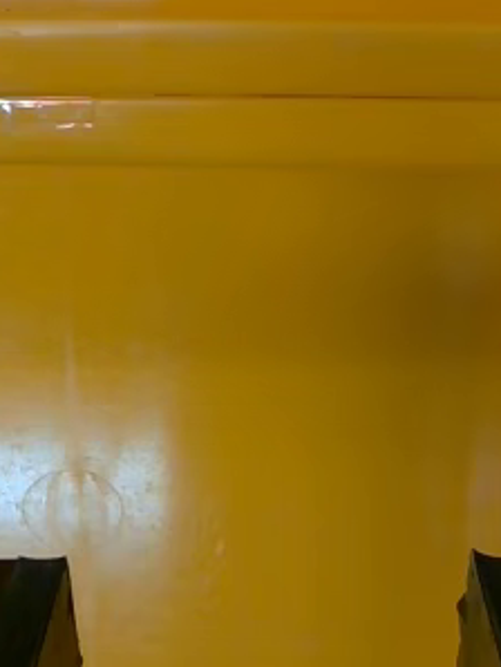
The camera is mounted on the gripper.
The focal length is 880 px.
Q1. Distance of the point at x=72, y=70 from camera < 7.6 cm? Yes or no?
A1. no

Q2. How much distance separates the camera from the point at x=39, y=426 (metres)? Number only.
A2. 0.282

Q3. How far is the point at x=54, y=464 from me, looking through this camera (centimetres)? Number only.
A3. 28.9

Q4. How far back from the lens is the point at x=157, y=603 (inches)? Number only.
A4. 12.5

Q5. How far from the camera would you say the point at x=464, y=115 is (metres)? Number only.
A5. 0.172

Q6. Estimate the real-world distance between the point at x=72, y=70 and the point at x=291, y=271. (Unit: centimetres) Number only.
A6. 10.9

